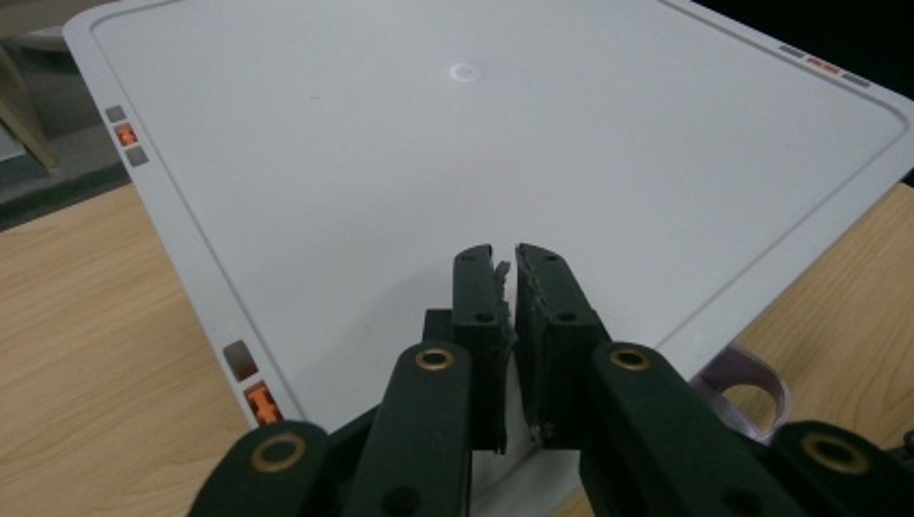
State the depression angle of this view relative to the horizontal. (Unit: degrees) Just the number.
52
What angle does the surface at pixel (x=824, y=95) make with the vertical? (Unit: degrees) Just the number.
89
